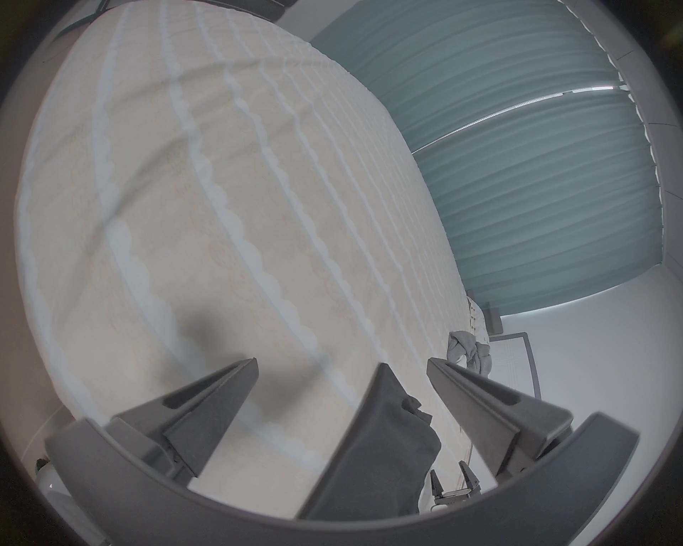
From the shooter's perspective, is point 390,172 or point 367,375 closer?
point 367,375

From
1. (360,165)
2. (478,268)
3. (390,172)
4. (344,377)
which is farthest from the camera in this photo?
(478,268)

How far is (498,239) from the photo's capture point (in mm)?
1212

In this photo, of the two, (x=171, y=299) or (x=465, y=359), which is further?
(x=465, y=359)

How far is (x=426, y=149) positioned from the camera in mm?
1203

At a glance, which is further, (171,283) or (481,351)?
(481,351)

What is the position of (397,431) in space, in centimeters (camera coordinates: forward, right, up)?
(19.1, 7.6, -21.0)

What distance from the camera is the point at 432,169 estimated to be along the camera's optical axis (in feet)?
4.124

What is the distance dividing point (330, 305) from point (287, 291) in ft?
0.169

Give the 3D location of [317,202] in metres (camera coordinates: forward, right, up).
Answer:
(0.210, -0.027, 0.084)

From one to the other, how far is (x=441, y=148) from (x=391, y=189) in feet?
4.038

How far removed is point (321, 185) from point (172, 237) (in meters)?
0.179

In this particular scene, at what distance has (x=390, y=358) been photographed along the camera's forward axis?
0.820 ft

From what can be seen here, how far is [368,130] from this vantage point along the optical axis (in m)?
0.447

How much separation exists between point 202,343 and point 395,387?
222mm

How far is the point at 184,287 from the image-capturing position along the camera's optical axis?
9.4cm

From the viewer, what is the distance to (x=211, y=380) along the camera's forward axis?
0.062m

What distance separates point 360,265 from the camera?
0.246 m

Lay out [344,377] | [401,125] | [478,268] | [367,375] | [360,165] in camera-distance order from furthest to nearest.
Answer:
[478,268]
[401,125]
[360,165]
[367,375]
[344,377]

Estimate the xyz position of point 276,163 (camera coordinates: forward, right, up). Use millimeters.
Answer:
(174, -68, 118)

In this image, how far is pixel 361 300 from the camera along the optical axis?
22.7 cm

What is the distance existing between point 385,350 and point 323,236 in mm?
176

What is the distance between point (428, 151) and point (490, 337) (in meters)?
1.601
